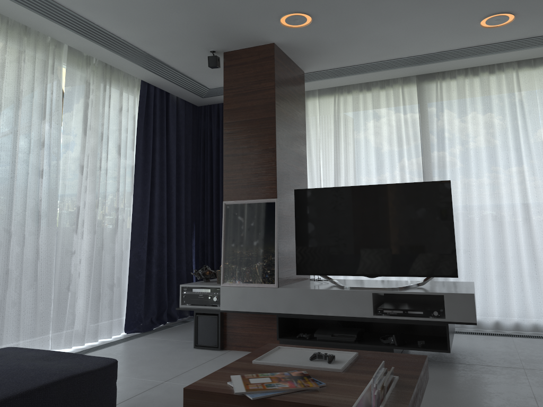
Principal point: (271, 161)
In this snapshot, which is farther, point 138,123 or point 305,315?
point 138,123

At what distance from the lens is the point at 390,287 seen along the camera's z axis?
3.42 m

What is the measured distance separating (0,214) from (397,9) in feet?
10.8

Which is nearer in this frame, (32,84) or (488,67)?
(32,84)

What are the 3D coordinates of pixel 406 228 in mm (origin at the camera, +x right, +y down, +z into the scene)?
(1021, 501, 3530)

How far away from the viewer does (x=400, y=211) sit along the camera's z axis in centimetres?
357

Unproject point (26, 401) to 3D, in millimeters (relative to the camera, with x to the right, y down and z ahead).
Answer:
(-976, 957, 1865)

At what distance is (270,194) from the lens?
3.85m

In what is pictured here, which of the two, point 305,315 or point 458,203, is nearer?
point 305,315

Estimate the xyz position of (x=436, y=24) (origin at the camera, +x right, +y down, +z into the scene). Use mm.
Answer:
(1316, -1097, 3731)

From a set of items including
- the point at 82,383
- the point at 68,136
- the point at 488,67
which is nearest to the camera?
the point at 82,383

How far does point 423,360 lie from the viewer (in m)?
2.07

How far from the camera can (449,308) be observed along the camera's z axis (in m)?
3.15

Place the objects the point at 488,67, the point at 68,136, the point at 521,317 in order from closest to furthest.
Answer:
the point at 68,136 < the point at 521,317 < the point at 488,67

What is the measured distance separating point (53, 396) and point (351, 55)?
350 centimetres

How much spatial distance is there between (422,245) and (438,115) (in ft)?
5.95

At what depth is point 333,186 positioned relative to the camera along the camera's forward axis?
5232mm

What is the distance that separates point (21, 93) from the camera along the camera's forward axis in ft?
11.7

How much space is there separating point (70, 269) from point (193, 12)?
2.31 meters

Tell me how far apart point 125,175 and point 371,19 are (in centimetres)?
273

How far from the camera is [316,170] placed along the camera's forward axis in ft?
17.4

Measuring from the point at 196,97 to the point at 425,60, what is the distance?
260 centimetres

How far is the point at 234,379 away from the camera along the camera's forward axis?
5.90 feet
